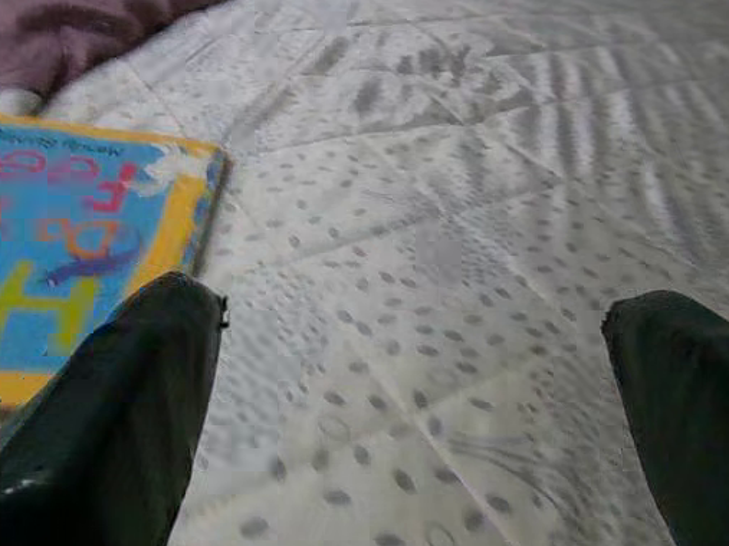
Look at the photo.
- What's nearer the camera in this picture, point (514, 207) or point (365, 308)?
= point (365, 308)
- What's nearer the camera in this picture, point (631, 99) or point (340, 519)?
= point (340, 519)
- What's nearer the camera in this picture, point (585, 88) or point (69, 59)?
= point (69, 59)
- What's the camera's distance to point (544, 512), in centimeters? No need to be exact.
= 19
